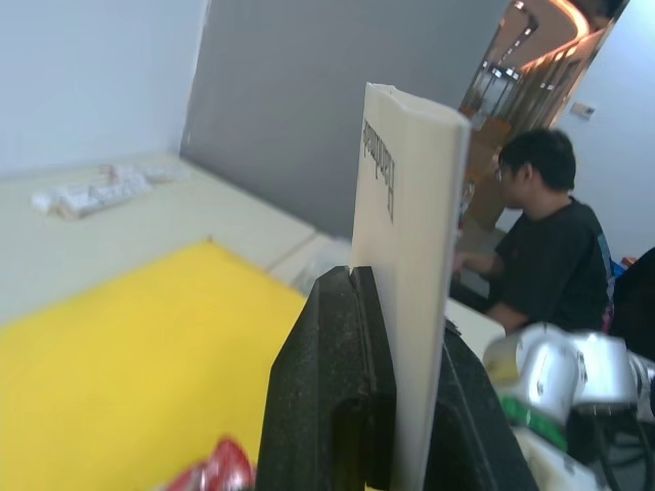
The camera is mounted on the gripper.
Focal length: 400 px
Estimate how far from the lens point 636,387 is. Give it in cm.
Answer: 31.6 cm.
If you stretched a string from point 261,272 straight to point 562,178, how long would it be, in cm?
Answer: 83.0 cm.
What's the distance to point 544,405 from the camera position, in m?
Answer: 0.282 m.
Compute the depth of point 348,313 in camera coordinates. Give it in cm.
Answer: 6.9 cm.
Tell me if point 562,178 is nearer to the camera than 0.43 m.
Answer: No.
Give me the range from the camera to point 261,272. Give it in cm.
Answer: 55.0 cm.
